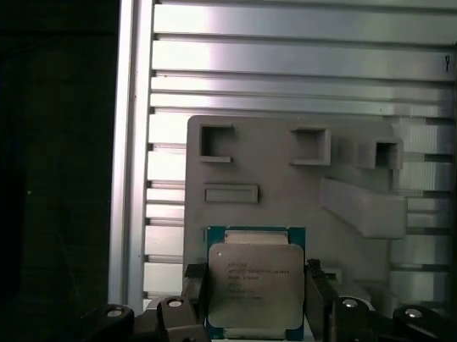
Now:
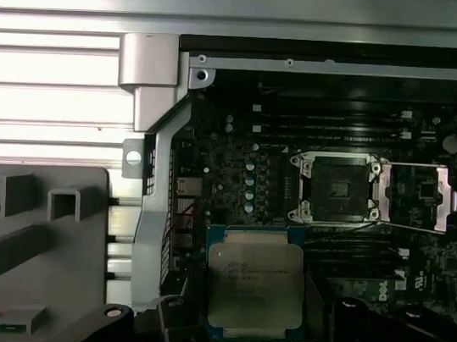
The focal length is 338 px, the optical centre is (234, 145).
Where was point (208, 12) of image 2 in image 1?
out of view
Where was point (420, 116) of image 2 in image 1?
out of view
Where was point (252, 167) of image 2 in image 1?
out of view
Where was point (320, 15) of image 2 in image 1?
out of view
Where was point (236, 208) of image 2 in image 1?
out of view
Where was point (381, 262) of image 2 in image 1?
out of view
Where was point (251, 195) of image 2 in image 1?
out of view
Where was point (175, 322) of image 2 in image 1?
on the gripper
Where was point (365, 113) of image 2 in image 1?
out of view
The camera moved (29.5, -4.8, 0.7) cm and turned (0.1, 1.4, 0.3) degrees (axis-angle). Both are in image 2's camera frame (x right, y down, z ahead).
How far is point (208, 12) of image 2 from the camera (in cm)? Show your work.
In image 1: out of view, so can't triangulate
Depth ≈ 36.4 cm
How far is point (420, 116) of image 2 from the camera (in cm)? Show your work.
In image 1: out of view, so can't triangulate
Depth ≈ 34.4 cm
